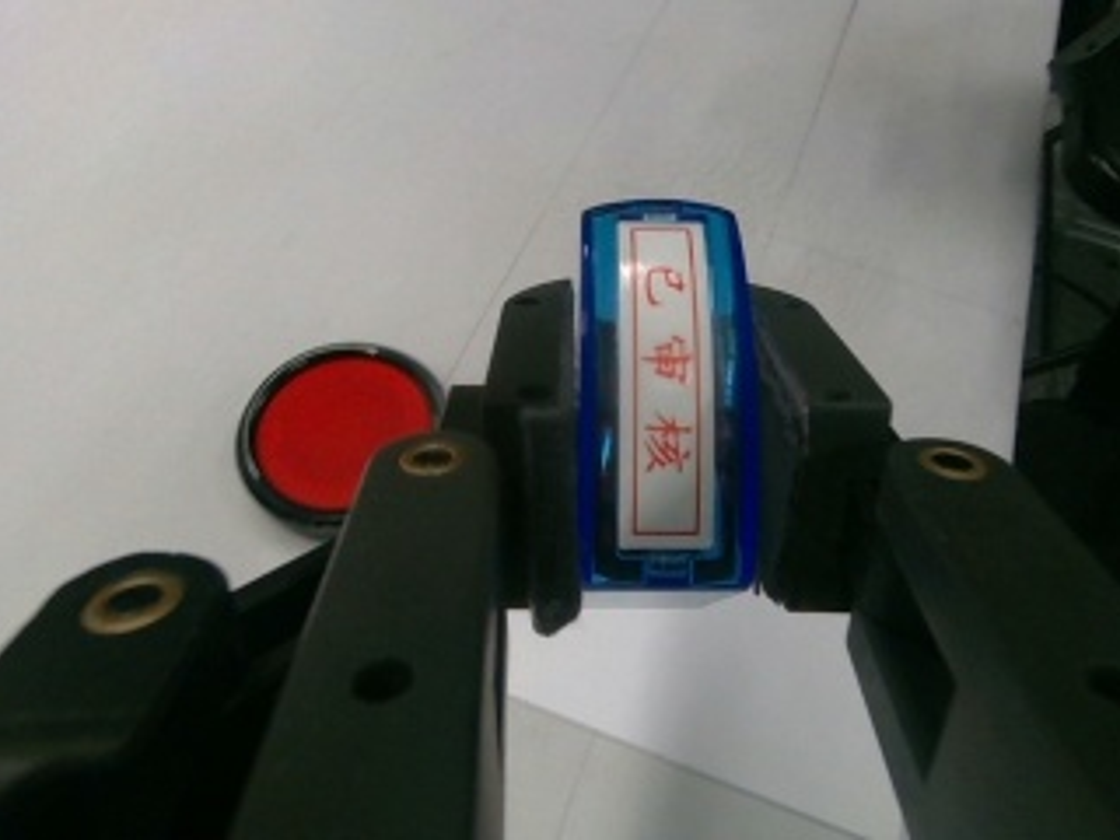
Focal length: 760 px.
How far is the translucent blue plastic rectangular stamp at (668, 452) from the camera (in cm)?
10.6
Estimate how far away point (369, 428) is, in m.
0.248
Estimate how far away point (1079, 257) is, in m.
1.152
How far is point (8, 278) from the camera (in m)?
0.283
